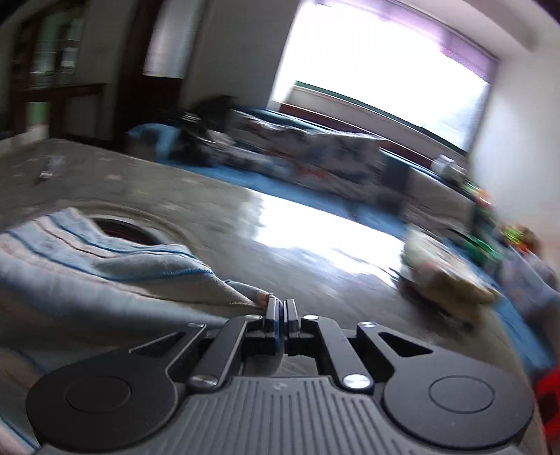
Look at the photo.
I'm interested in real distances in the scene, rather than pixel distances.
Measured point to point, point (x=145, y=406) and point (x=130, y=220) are 30.0 cm apart.
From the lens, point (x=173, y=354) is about 6.7 cm away.
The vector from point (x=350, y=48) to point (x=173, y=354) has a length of 290.2 cm.
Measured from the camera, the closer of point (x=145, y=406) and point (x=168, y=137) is point (x=145, y=406).
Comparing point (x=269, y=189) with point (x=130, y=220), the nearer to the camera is point (x=130, y=220).
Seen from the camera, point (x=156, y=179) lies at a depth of 40.0 cm.
